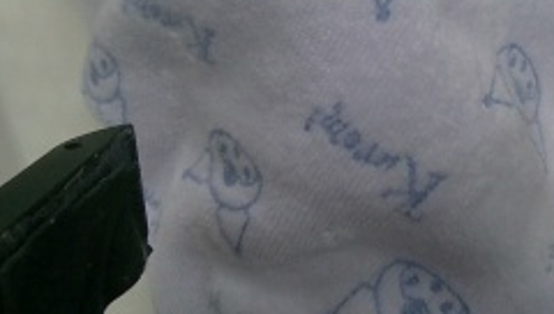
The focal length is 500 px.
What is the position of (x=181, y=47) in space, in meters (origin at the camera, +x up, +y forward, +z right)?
(0.024, 0.110, -0.020)

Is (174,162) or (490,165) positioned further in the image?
(174,162)

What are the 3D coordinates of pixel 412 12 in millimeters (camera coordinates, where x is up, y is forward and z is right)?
(25, 85, 24)

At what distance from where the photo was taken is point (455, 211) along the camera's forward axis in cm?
8.9

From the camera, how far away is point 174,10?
0.347 feet

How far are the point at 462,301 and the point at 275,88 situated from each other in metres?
0.056

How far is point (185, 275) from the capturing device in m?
0.128

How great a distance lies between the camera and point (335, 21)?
86 mm

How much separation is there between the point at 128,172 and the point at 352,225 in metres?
0.041

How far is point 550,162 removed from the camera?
0.341 ft

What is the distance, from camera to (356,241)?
0.098 meters

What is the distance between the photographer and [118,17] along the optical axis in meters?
0.118

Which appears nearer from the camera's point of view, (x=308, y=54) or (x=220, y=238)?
(x=308, y=54)

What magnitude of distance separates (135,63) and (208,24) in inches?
1.17

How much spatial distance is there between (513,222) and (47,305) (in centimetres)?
7.7

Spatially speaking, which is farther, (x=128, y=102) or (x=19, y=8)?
(x=19, y=8)

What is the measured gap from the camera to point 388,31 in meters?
0.085
